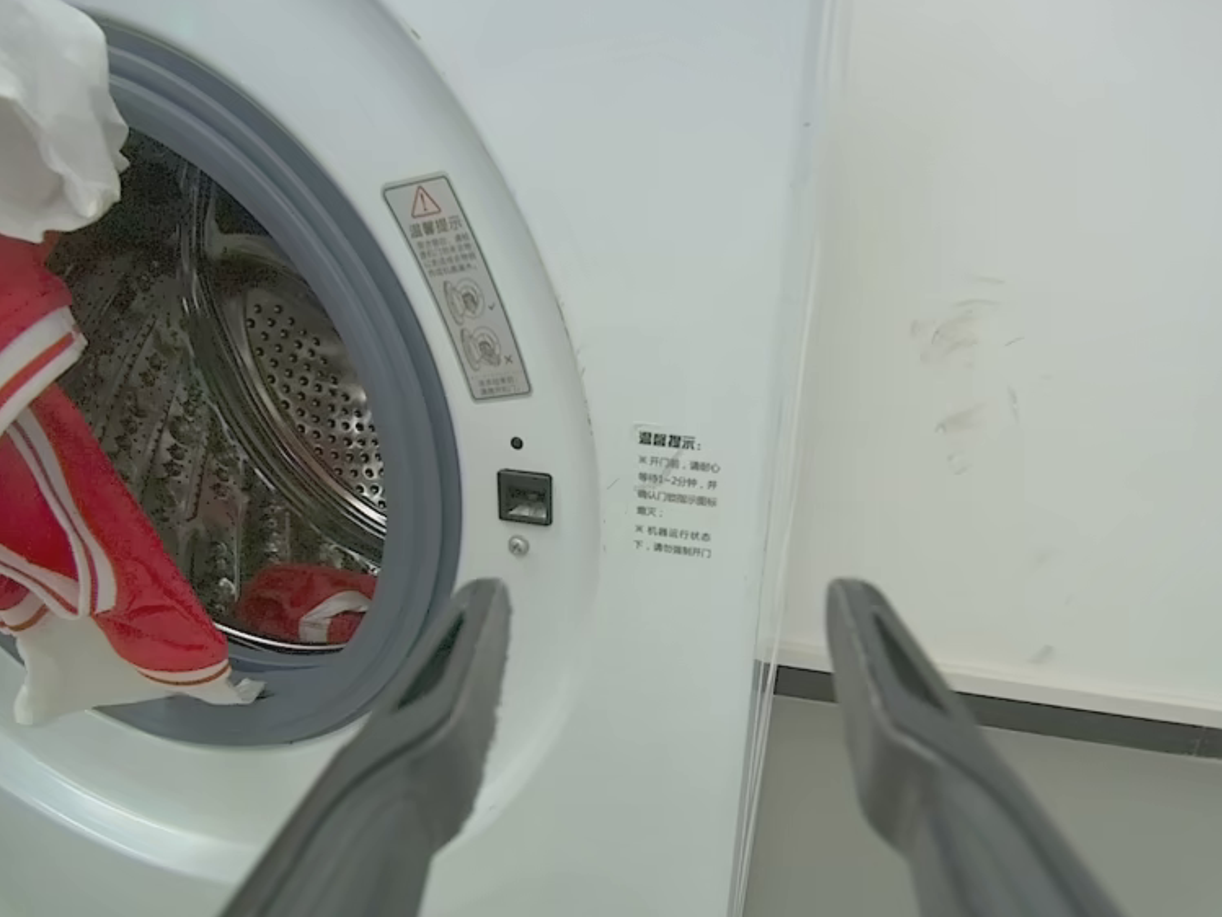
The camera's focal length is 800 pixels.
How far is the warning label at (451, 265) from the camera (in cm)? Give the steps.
Physical size ≈ 8.2 cm
Opposite edges: (414, 182), (509, 397)
Apparent size = √((509 − 414)² + (397 − 182)²) = 235 px
Distance = focal length × physical size ÷ apparent size = 800 × 8.2 ÷ 235 = 27.9 cm
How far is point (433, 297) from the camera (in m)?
0.301
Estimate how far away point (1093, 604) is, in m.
0.885
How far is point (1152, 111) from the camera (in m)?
0.692
